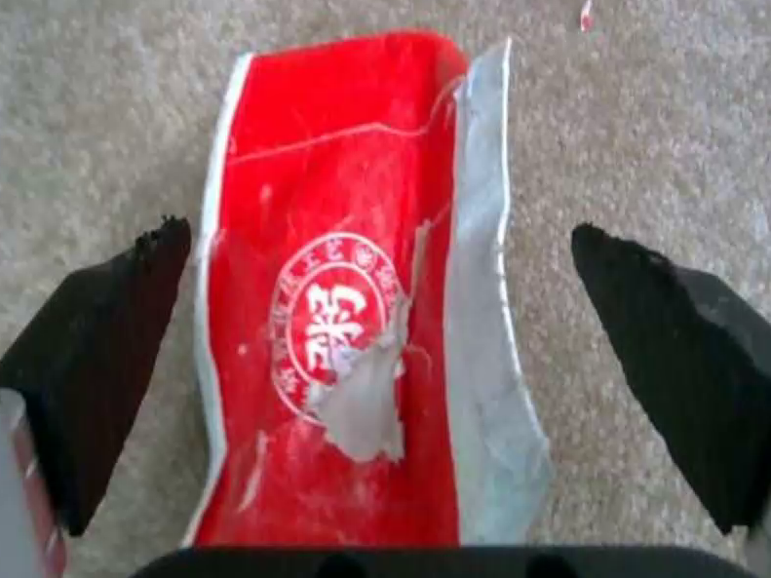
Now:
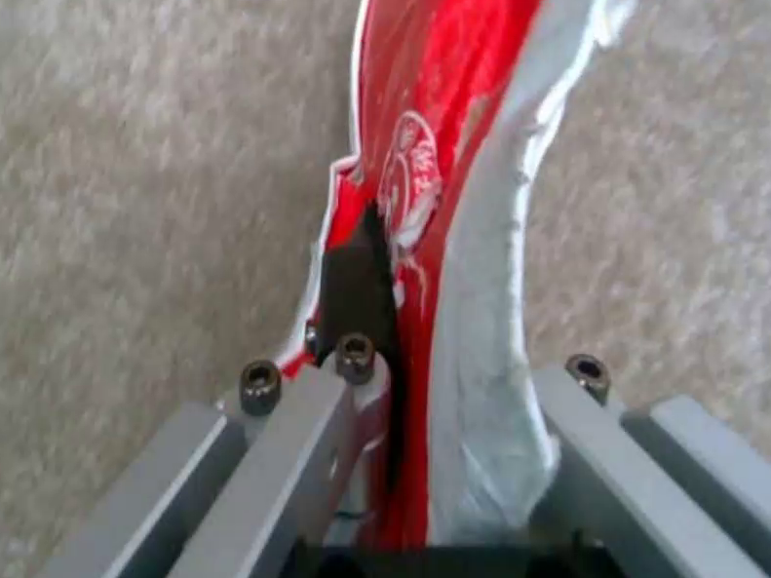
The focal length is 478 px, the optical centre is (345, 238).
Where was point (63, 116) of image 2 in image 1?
[178, 176]
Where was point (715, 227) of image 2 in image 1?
[757, 226]
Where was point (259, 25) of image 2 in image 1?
hidden
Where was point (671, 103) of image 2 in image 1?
[712, 109]
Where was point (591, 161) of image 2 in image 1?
[639, 173]
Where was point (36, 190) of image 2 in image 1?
hidden
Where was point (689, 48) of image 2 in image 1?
[728, 52]
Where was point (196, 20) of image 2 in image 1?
hidden
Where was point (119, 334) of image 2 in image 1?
hidden
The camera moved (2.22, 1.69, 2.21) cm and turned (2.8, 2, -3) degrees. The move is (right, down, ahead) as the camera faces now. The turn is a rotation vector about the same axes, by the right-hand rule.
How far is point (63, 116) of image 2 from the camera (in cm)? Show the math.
Match in image 1: (178, 176)
Lens distortion: small, but non-square pixels can throw off triangulation
Depth: about 14.7 cm
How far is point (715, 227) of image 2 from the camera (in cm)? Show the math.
Match in image 1: (757, 226)
Lens distortion: small
With the camera's turn undone = (757, 226) rotated by (-2.8, -2, 3) degrees = (729, 270)
Disparity in y = 270 - 227 = 43 px
Pixels from centre = 270 - 238 = 32 px
Depth = (focal length * move down - pixels from centre * move ahead) / disparity = (478 * 1.69 - 32 * 2.21) / 43 = (807.82 - 70.72) / 43 = 737.1 / 43 = 17.1 cm
